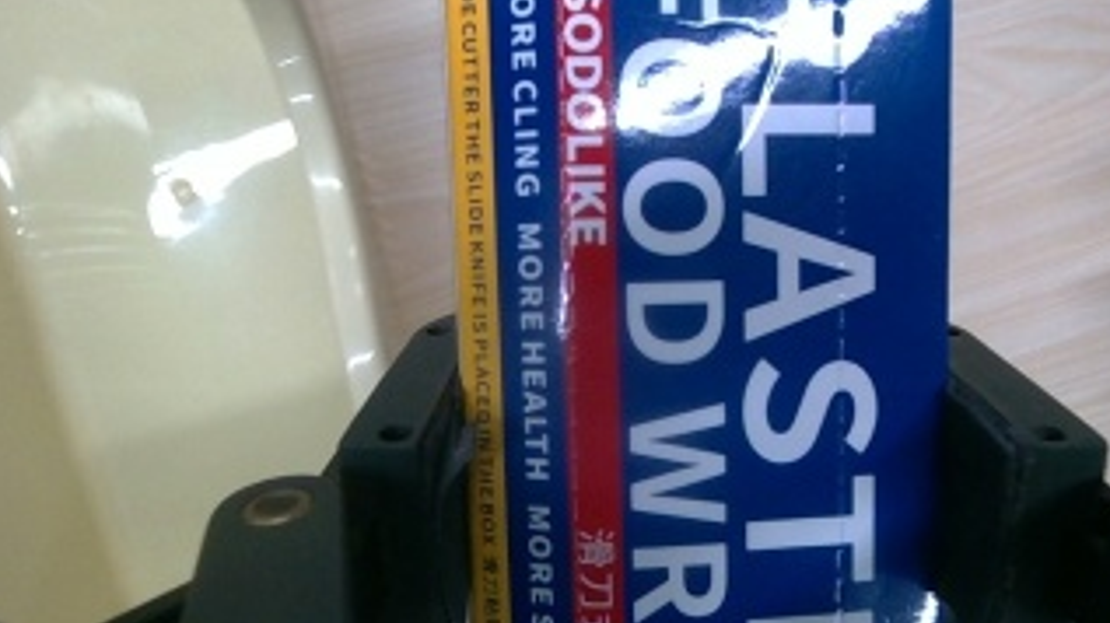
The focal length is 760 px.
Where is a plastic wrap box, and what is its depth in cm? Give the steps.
Location: (698, 320)
Endpoints: (460, 318), (943, 318)
Size in pixels = 943 - 460 = 483 px
Real size ~ 5.3 cm
Depth = focal length * real size / size in pixels = 760 * 5.3 / 483 = 8.3 cm
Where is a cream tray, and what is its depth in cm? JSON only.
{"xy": [131, 288], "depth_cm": 31.0}
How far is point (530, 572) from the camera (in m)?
0.083
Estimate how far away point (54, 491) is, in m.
0.293
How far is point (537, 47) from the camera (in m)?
0.078
